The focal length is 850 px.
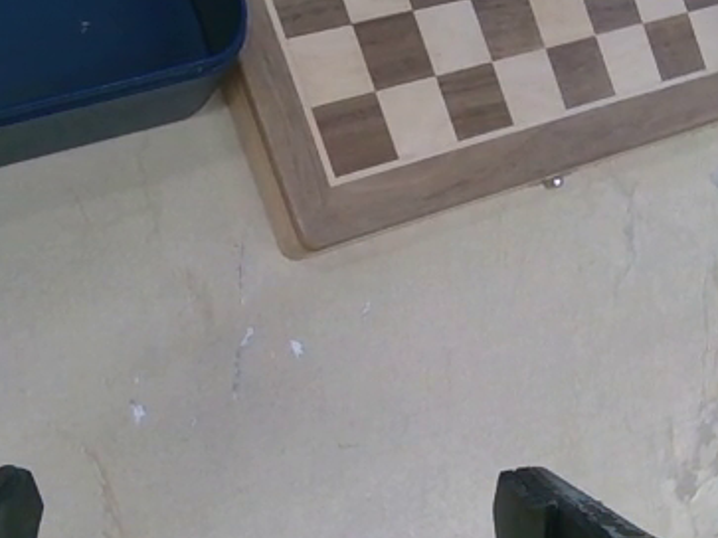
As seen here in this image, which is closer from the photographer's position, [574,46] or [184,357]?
[184,357]

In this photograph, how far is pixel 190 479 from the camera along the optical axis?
1.088ft

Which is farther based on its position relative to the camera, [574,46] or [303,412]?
[574,46]

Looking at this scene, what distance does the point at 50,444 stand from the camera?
31.3 centimetres

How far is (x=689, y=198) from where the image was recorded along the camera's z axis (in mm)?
458

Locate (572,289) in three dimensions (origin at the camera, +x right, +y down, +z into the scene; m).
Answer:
(0.103, 0.011, 0.419)

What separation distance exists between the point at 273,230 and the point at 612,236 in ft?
0.583

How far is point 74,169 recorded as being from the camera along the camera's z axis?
334 millimetres

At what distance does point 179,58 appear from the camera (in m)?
0.357

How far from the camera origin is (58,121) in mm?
295

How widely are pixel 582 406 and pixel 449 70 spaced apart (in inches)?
6.68

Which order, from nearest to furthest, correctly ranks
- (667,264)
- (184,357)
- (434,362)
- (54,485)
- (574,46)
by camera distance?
(54,485)
(184,357)
(434,362)
(574,46)
(667,264)

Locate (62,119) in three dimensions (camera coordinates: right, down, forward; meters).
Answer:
(-0.104, -0.052, 0.296)

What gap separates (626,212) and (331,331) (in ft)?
0.568

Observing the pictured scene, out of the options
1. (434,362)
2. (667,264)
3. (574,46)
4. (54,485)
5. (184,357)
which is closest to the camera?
(54,485)

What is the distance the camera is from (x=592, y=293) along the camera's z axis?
424 mm

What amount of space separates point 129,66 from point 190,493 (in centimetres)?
17.4

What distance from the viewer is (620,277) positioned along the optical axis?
1.417 feet

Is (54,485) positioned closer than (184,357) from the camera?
Yes

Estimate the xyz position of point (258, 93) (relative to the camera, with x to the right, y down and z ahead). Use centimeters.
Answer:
(-4.1, -6.9, 34.3)

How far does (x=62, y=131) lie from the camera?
0.310 meters

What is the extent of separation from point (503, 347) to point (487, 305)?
0.021 m

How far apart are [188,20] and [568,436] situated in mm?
254
